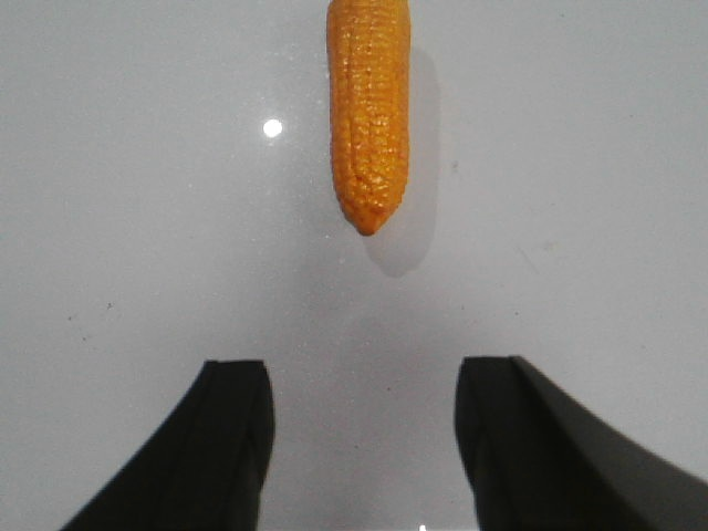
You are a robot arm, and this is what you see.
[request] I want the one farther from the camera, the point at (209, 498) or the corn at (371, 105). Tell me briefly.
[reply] the corn at (371, 105)
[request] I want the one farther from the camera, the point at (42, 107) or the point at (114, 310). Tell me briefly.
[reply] the point at (42, 107)
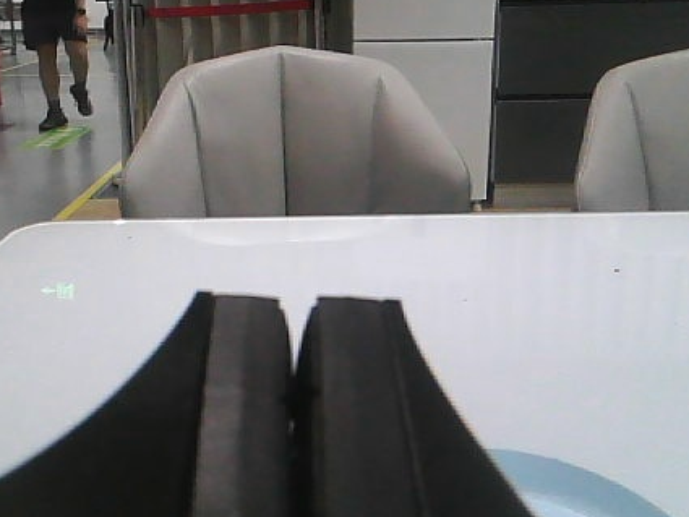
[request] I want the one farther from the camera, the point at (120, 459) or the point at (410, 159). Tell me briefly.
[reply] the point at (410, 159)
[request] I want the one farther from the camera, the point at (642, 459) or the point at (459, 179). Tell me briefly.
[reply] the point at (459, 179)
